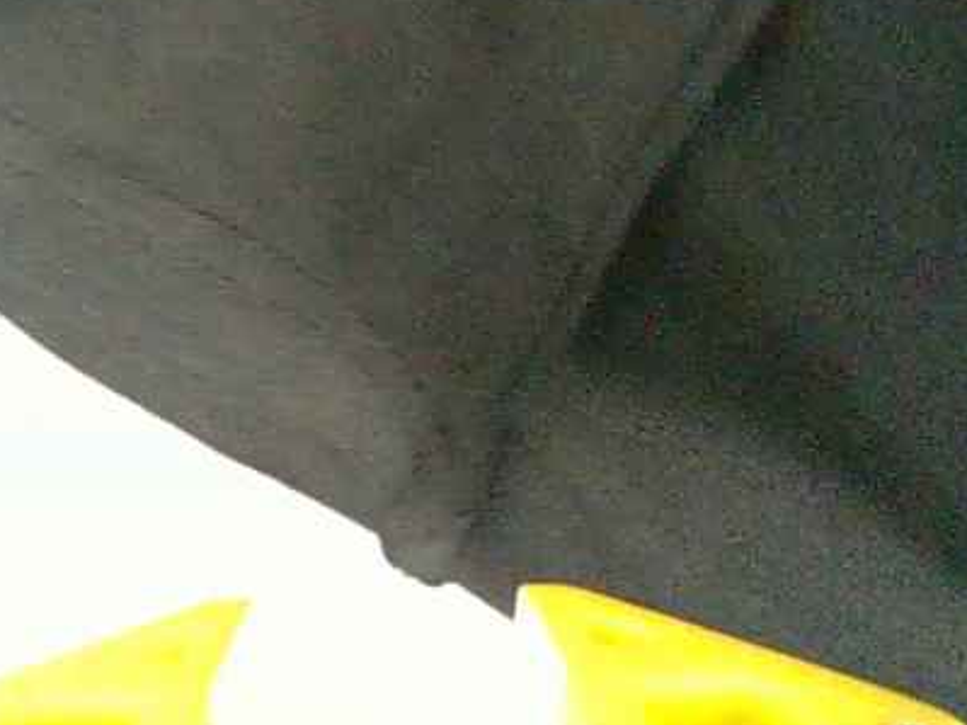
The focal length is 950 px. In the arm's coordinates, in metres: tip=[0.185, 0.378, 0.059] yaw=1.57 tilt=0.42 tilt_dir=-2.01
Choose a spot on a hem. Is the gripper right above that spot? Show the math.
Hem: pixel (435, 532)
Going straight down, the gripper lands at: (491, 470)
Gap right in the image ≈ -0.007 m
Gap up in the image ≈ -0.009 m
Image right, in the arm's axes = (cos(yaw), sin(yaw)) = (cos(1.57), sin(1.57)) = (0.001, 1.000)
Image up, in the arm's axes = (-sin(yaw), cos(yaw)) = (-1.000, 0.001)
Move = gap right * image right + gap up * image up = -0.007 * (0.001, 1.000) + (-0.009) * (-1.000, 0.001) = (0.009, -0.007) m
Target = tip + move = (0.185, 0.378) + (0.009, -0.007) = (0.194, 0.371) m
Length of the move = sqrt(0.009^2 + (-0.007)^2) = 0.011 m
Lined up (within 0.02 m)? 0.011 < 0.02, so yes
